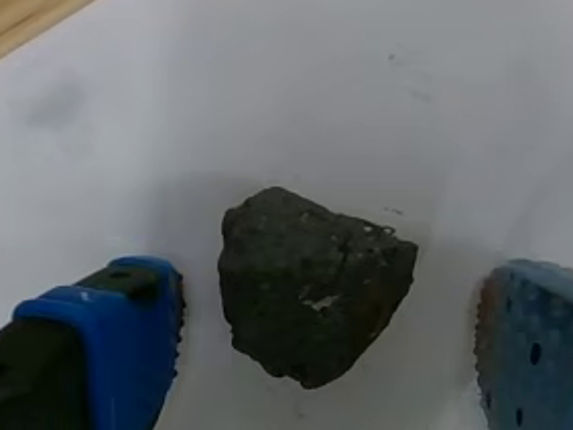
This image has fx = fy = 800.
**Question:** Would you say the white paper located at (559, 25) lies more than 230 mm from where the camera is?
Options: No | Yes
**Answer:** No

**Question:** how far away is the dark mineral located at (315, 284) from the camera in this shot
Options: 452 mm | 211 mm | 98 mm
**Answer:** 98 mm

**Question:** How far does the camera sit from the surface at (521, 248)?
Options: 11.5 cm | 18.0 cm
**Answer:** 11.5 cm

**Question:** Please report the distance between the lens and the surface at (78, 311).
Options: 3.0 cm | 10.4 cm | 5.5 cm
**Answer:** 10.4 cm

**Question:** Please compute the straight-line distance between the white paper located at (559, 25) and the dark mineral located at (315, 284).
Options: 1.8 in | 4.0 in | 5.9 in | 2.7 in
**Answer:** 1.8 in

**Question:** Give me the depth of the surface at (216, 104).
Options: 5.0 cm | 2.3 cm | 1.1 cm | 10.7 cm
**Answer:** 10.7 cm

